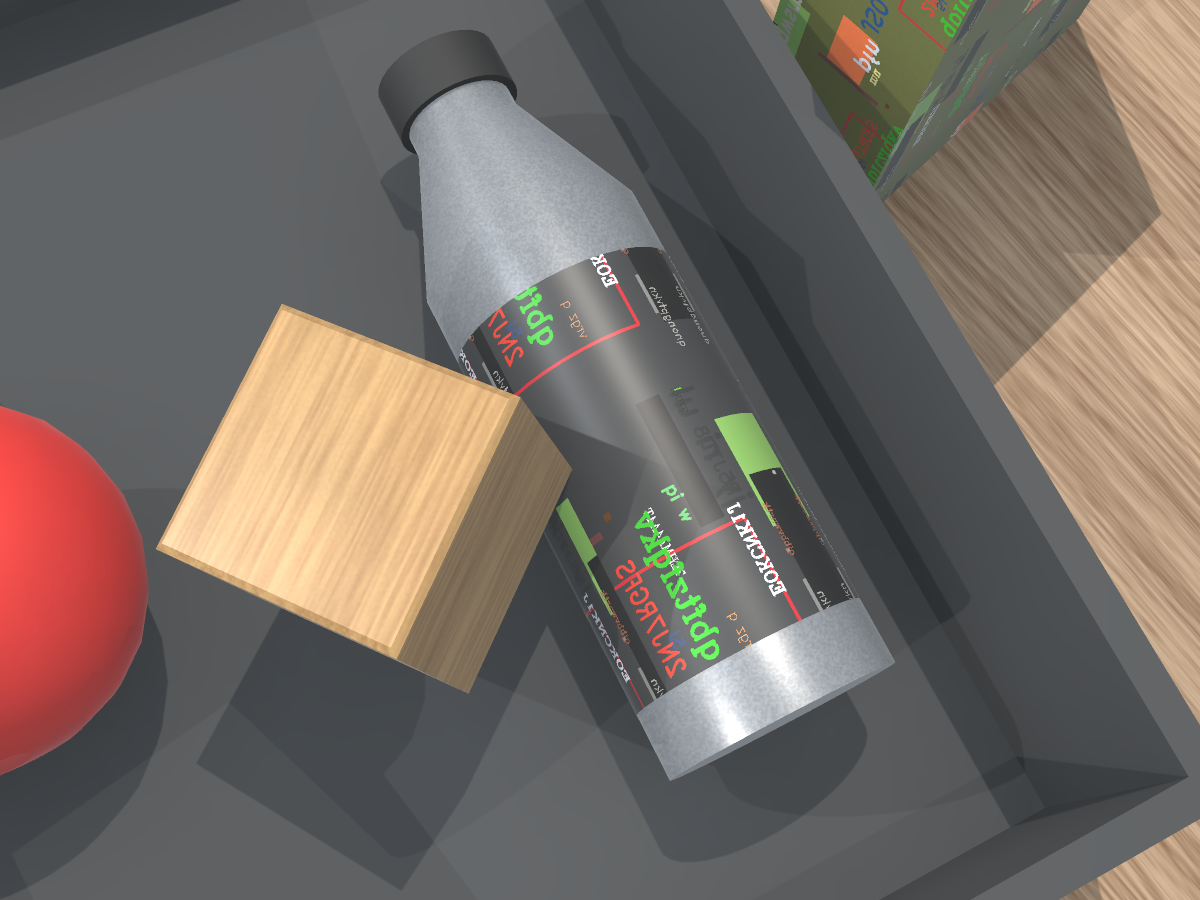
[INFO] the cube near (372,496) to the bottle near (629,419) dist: 6 centimetres
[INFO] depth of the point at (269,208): 37 centimetres
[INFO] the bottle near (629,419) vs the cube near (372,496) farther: The bottle
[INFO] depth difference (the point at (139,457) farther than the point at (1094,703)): 5 centimetres
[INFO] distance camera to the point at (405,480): 26 centimetres
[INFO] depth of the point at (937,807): 34 centimetres
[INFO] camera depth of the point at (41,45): 38 centimetres
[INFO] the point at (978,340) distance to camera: 38 centimetres
